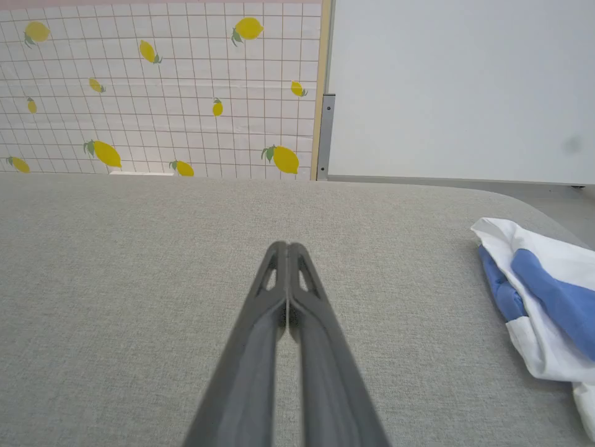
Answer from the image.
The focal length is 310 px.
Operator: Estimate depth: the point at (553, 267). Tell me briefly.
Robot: That's 11.6 inches.
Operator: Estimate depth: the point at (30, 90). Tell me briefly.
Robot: That's 33.3 inches.
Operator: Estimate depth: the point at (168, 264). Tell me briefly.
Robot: That's 10.9 inches.
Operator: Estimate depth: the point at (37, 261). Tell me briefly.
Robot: That's 10.7 inches.
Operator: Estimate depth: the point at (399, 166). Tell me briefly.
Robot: That's 45.5 inches.
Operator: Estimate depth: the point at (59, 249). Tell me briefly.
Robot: That's 11.3 inches.
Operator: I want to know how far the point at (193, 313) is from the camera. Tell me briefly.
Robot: Depth: 9.1 inches.
